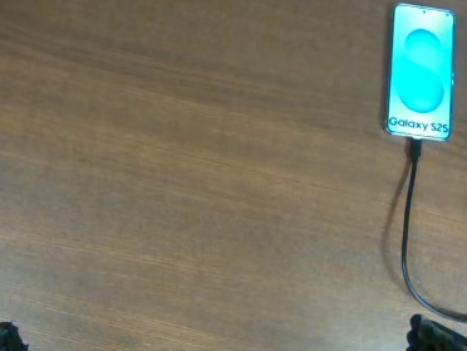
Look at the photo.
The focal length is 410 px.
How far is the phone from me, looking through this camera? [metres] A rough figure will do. Looks like 0.44 m.
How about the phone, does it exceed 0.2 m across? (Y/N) N.
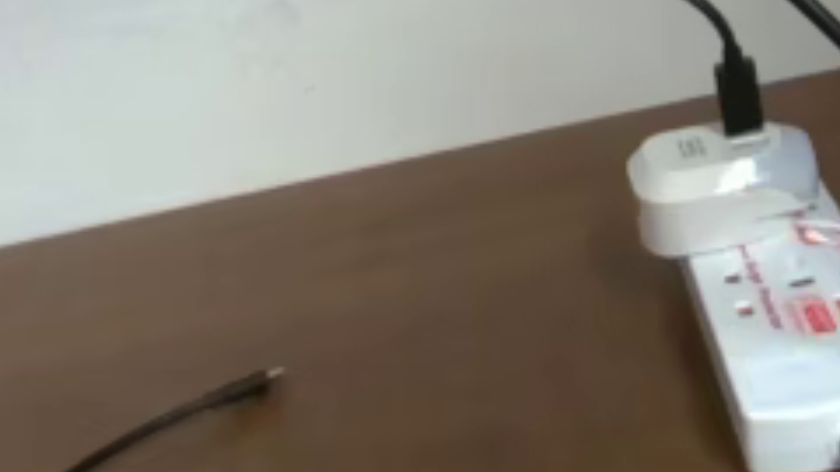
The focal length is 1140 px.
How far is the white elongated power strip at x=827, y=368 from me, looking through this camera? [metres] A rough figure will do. Looks like 0.35 m.
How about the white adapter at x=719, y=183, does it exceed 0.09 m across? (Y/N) N.
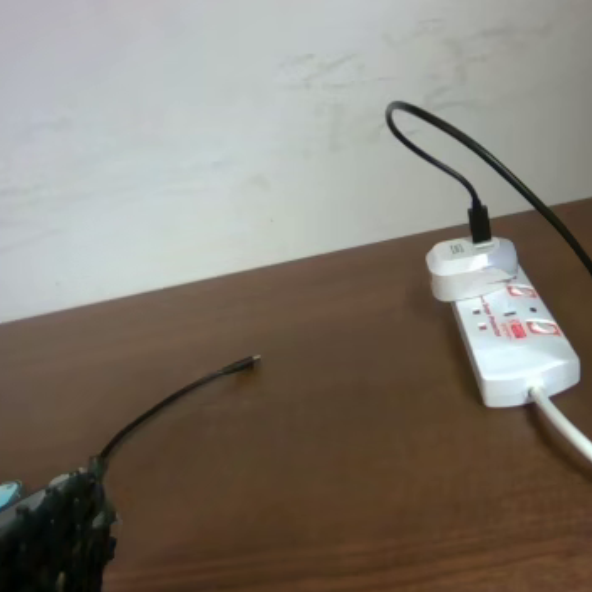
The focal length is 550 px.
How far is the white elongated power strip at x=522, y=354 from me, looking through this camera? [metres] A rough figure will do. Looks like 0.35 m.
